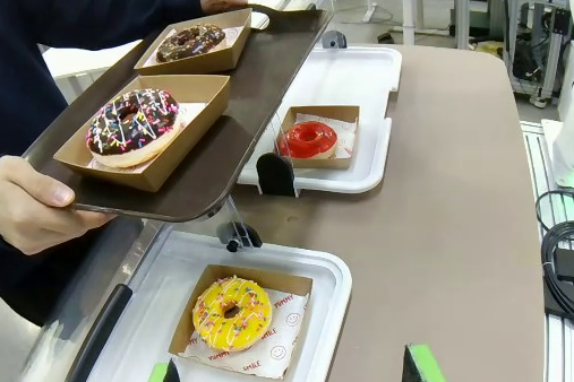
Using clock directions with 12 straight ahead, is the nut donut at (195,40) nearer 3 o'clock or 9 o'clock for someone in front of the camera facing it? 3 o'clock
Which side of the frame should the arm head for if it wants to touch the nut donut at (195,40): right or left? left
If the photo were read like a map with north at the top, which of the red donut at (310,140) or the nut donut at (195,40) would be further south? the red donut
